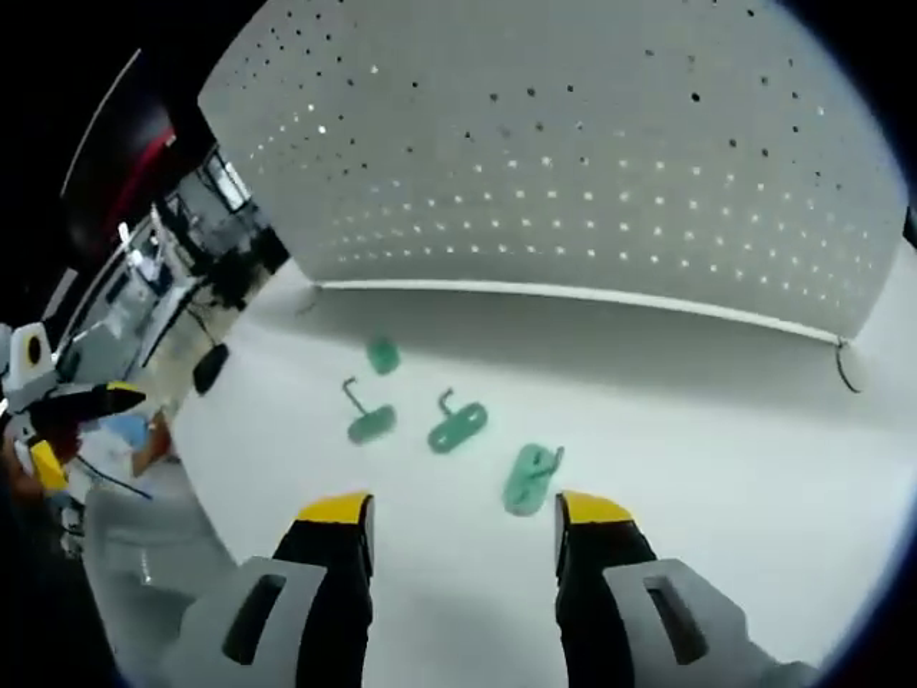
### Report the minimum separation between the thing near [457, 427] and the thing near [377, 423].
3.6 centimetres

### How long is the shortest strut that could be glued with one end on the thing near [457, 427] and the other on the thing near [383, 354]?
6.2 centimetres

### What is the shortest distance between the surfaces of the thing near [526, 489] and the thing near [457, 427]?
3.1 centimetres

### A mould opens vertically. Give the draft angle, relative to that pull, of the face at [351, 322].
90 degrees

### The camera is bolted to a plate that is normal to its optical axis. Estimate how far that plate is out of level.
44 degrees

